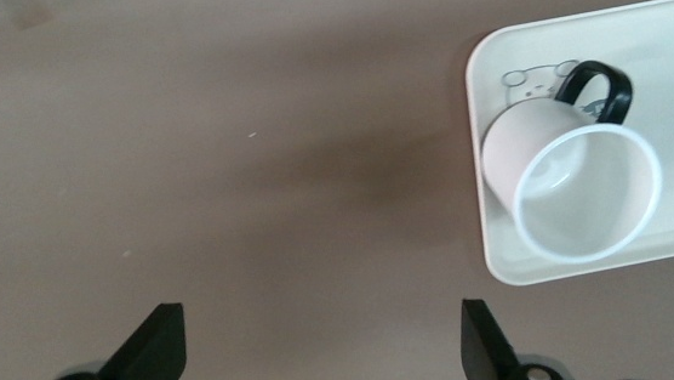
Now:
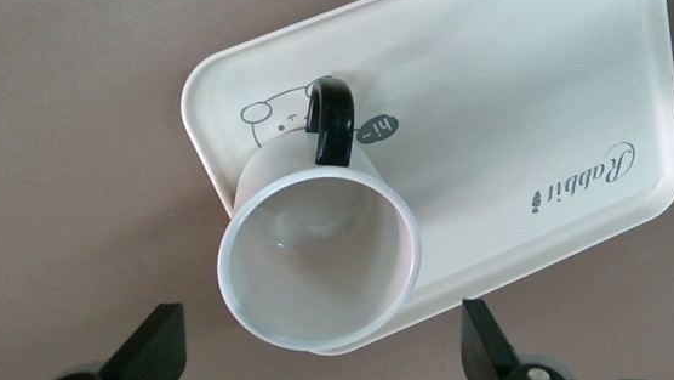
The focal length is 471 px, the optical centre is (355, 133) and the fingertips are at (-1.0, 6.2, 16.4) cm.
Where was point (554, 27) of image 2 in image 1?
out of view
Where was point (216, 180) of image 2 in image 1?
[475, 123]
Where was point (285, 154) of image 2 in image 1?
[556, 112]
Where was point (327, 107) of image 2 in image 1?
[614, 82]
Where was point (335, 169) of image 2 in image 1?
[620, 127]
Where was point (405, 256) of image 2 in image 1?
[640, 203]
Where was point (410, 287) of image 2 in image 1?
[643, 226]
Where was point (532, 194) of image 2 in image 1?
out of view
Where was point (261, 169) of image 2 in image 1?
[537, 119]
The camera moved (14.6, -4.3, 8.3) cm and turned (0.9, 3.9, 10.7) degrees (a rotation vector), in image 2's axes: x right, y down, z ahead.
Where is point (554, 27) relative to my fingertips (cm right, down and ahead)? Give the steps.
In image 1: out of view, so can't triangulate
Depth ≈ 30.2 cm
Right of the camera ≈ 12.9 cm
Down from the camera ≈ -6.9 cm
From the fingertips = (right, down, depth) − fingertips = (12.9, -6.9, 30.2) − (-1.0, 6.2, 16.4) = (13.9, -13.1, 13.8) cm
Between the fingers? no
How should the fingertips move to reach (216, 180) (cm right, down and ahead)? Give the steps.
In image 1: (475, 123)
Lens distortion: small
With the camera's turn undone = (475, 123) rotated by (-0.9, -3.9, -10.7) degrees = (438, 112)
Shift in x = 438 − 216 = 222 px
Pixels from centre = 438 − 355 = 83 px
Depth = (focal length × move right − pixels from centre × move ahead) / shift = (471 × 14.6 − 83 × 8.3) / 222 = (6876.6 − 688.9) / 222 = 6187.7 / 222 = 27.9 cm
Right of the camera = (x − centre x) × depth / focal length = (216 − 355) × 27.9 / 471 = -8.2 cm
Down from the camera = (y − centre y) × depth / focal length = (180 − 133) × 27.9 / 471 = 2.8 cm
From the fingertips = (right, down, depth) − fingertips = (-8.2, 2.8, 27.9) − (-1.0, 6.2, 16.4) = (-7.2, -3.4, 11.5) cm
Between the fingers? no
